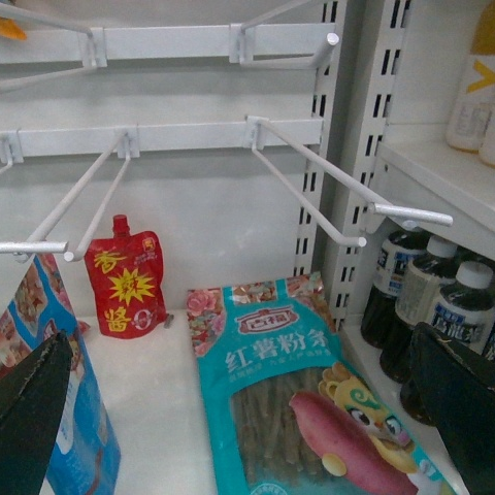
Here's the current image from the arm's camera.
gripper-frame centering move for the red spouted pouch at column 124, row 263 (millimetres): 103 to the left, 202 down
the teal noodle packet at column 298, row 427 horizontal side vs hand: right
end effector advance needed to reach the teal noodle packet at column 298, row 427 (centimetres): 18.0
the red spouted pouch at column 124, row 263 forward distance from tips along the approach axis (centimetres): 37.4
